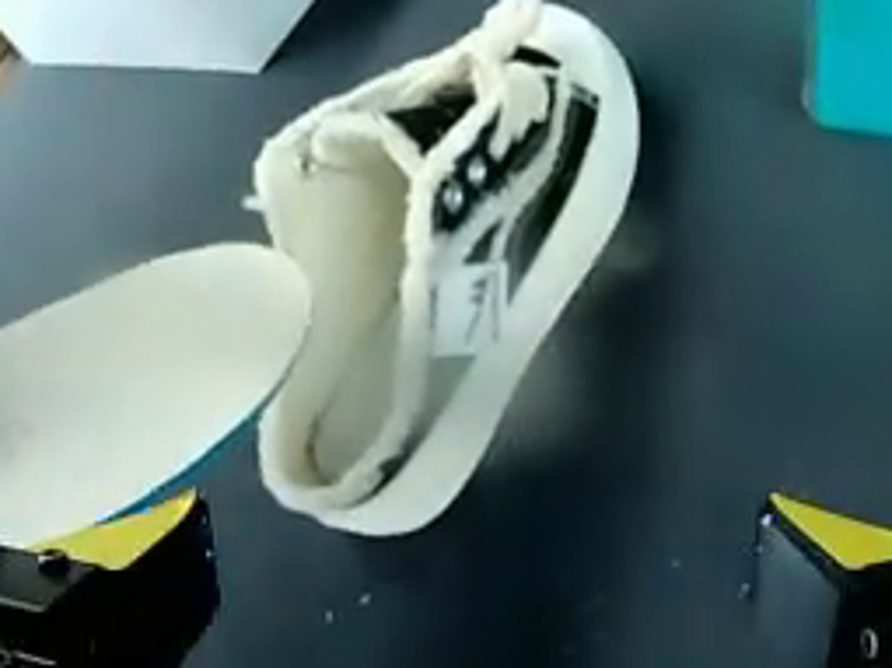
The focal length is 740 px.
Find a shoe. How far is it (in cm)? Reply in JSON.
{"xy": [442, 201], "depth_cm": 24.9}
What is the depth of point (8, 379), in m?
0.182
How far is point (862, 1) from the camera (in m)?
0.257
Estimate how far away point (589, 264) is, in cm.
32.1
